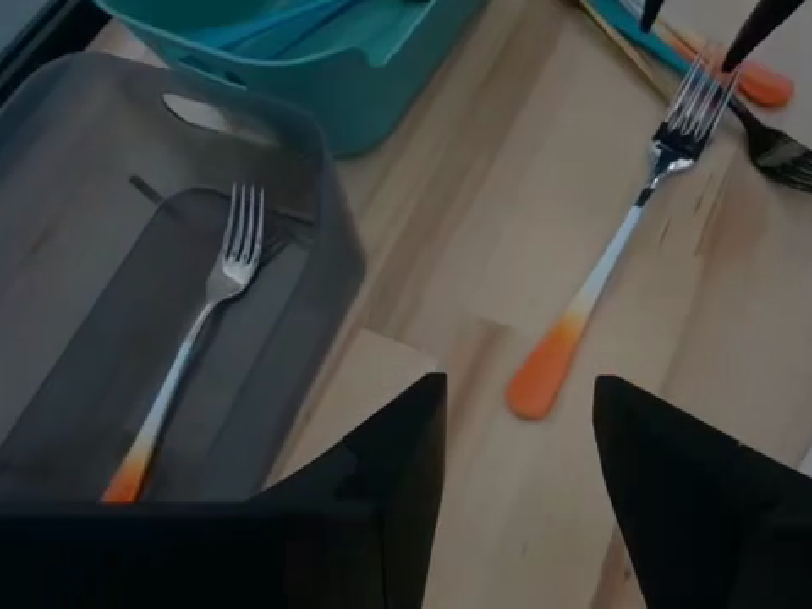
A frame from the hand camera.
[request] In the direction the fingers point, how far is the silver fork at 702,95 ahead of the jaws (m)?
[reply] 0.208 m
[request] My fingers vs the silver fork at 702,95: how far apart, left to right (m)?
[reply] 0.105 m right
